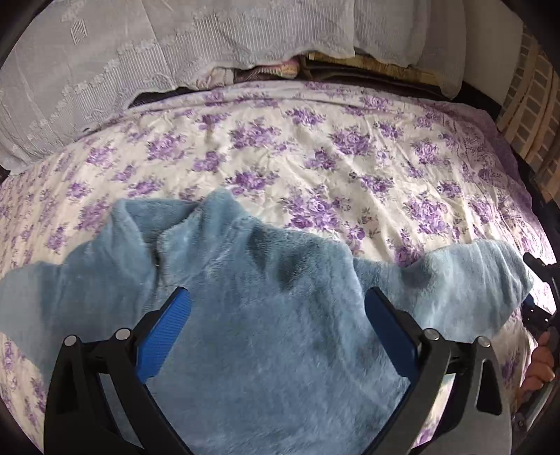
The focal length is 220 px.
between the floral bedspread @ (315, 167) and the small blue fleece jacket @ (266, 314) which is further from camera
floral bedspread

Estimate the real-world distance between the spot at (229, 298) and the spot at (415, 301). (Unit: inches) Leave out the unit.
5.9

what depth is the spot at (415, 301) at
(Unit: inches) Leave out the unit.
5.6

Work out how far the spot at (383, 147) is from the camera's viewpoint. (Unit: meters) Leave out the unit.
0.298

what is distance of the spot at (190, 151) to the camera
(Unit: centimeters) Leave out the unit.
30.1

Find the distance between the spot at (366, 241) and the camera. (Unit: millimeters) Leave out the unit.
206

